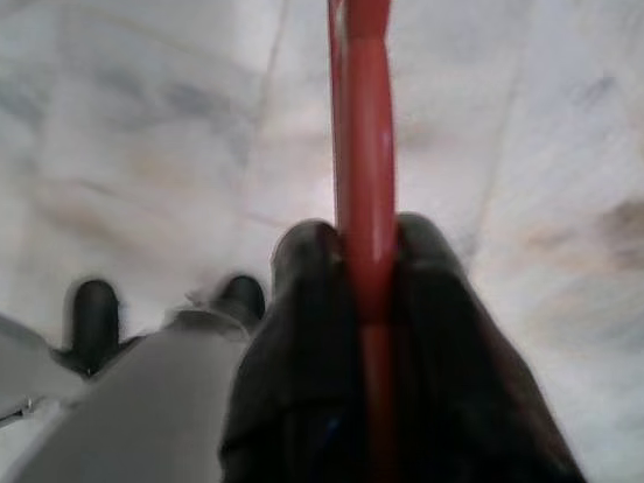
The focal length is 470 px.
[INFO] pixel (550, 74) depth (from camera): 64 cm
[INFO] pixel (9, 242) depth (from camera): 62 cm
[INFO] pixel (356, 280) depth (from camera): 7 cm
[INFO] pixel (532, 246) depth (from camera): 65 cm
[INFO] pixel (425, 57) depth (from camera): 64 cm
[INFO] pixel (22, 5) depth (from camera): 61 cm
